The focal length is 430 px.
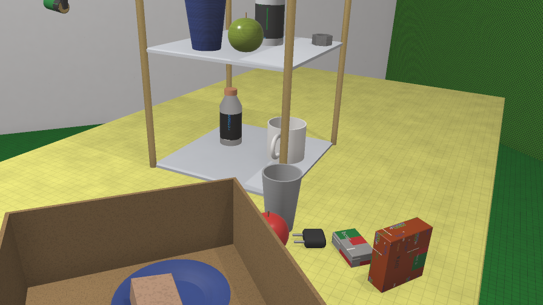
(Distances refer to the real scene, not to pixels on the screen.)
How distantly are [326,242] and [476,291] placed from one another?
0.23 metres

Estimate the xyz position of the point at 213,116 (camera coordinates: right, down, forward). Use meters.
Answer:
(-0.170, -0.105, 1.241)

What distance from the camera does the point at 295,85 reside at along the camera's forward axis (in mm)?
1593

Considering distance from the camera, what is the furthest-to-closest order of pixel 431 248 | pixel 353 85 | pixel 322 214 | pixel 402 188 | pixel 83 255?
pixel 353 85
pixel 402 188
pixel 322 214
pixel 431 248
pixel 83 255

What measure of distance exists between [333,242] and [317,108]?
2.338 ft

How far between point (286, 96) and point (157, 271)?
1.129 feet

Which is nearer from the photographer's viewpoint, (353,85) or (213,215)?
(213,215)

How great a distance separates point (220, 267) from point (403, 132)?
74.1cm

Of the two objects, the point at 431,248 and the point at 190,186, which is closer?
the point at 190,186

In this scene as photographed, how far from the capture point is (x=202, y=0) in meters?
0.78

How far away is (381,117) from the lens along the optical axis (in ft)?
4.24

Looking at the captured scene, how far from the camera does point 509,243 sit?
7.139 feet

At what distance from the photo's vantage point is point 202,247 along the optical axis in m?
0.66

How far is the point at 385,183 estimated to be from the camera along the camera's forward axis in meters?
0.90

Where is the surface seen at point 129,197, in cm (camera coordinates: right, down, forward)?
(-19.3, 6.1, 58.2)

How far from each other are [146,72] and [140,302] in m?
0.49

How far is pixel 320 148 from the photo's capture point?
104.0 cm

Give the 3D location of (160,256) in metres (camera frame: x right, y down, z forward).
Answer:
(-0.166, 0.156, 0.639)

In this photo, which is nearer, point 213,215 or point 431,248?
point 213,215

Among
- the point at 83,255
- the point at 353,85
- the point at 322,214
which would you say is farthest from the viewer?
the point at 353,85

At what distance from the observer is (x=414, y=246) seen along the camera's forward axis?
1.942 ft

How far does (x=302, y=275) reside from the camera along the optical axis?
0.45 meters

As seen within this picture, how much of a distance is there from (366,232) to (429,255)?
0.350ft
